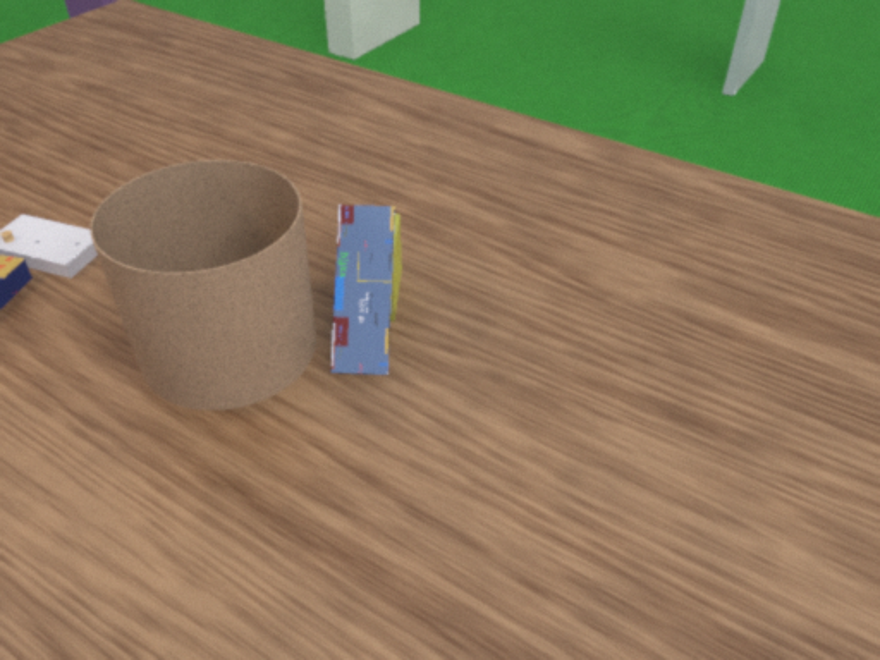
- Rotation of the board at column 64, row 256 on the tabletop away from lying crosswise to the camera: 19 deg
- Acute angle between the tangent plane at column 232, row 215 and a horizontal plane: 89 deg
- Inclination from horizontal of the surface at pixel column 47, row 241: 0 deg
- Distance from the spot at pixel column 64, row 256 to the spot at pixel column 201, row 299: 299 mm
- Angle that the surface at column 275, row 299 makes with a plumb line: 1 deg
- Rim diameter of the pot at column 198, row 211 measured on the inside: 160 mm
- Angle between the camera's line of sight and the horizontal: 41 deg
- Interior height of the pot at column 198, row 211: 139 mm
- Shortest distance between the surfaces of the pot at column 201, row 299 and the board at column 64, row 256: 128 mm
